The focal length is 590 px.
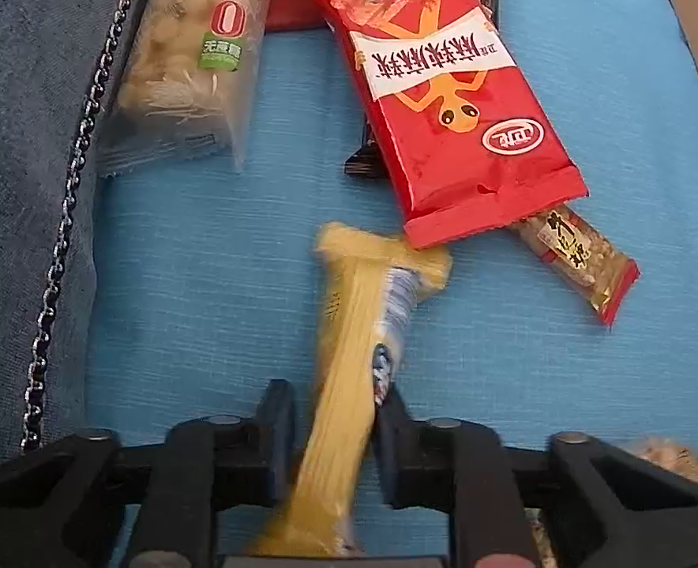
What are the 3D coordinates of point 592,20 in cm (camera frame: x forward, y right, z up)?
(25.2, 12.2, 12.9)

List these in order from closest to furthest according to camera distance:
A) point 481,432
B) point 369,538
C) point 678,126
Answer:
1. point 481,432
2. point 369,538
3. point 678,126

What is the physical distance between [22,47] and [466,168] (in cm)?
13.1

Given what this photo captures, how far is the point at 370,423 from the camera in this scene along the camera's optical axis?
136mm

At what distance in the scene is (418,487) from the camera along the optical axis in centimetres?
9.8

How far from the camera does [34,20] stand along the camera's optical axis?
104 mm

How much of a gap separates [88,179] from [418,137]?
4.00 inches

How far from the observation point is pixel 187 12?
18.1 cm

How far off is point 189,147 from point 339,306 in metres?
0.082

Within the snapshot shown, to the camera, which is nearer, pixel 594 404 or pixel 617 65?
pixel 594 404

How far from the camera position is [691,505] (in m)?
0.073

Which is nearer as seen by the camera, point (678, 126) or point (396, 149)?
point (396, 149)

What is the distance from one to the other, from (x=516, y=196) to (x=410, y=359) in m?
0.061

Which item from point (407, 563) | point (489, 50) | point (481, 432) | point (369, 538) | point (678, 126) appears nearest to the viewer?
point (407, 563)

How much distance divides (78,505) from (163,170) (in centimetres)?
14.3

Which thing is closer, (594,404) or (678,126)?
(594,404)

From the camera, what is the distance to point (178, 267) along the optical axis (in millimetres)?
183

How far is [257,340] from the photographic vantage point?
18.0cm

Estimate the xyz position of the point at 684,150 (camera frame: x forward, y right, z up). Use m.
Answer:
(0.238, 0.158, 0.060)

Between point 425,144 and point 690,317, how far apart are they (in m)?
0.133

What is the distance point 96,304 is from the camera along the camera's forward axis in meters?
0.175

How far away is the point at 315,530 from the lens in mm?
126

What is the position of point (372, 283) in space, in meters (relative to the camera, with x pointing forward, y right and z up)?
(0.152, 0.006, 0.000)
